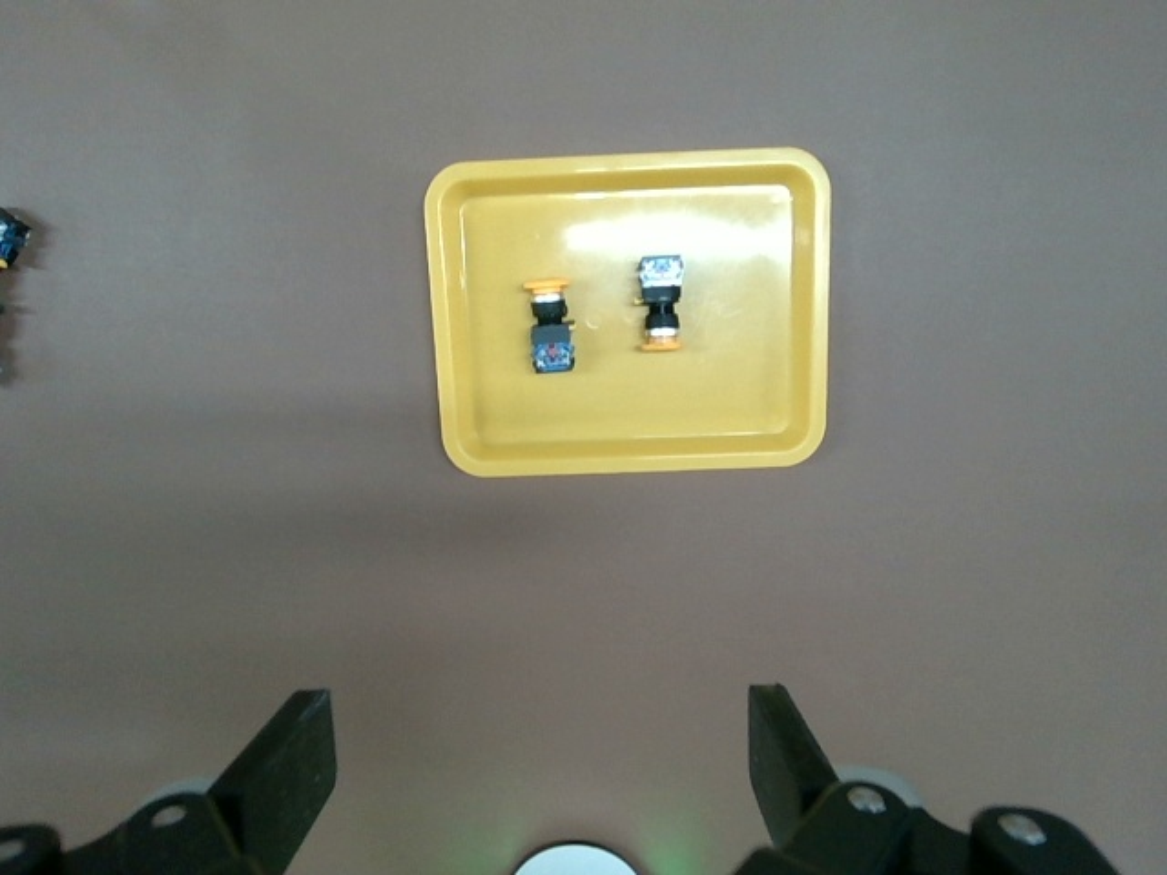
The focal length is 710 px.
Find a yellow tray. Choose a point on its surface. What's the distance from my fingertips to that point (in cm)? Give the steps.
Where the fingertips would meet: at (541, 697), depth ~ 16.4 cm
Yellow tray: at (735, 400), depth ~ 63.2 cm
Ahead = object depth - fingertip depth = 63.2 - 16.4 = 46.8 cm
Right of the fingertips ~ 14.3 cm
Down from the fingertips ~ -9.6 cm
Total distance = sqrt(ahead**2 + right**2 + down**2) = sqrt(46.8**2 + 14.3**2 + (-9.6)**2) = 49.9 cm
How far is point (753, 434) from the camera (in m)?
0.64
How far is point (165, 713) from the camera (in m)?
0.70
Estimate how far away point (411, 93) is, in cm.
58.9
